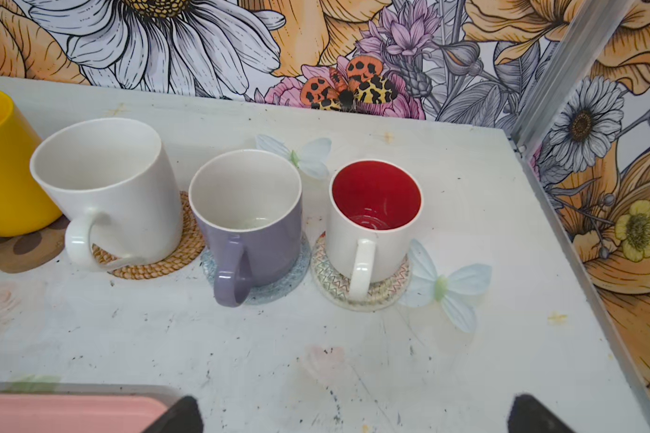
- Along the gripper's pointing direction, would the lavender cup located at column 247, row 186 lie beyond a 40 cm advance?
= no
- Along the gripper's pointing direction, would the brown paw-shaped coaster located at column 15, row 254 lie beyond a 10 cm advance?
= yes
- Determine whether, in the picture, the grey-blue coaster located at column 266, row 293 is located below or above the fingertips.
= above
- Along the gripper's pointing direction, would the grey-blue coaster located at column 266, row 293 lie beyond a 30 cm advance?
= no
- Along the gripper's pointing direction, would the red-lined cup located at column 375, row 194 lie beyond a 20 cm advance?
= yes
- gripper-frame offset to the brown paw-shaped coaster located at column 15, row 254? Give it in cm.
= 30.8 left; 5.8 down; 19.1 forward
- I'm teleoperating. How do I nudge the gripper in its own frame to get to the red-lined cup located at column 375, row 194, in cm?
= 2.4 right; 2.4 down; 24.1 forward
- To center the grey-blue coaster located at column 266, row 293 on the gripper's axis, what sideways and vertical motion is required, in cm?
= 8.0 left; 9.2 down
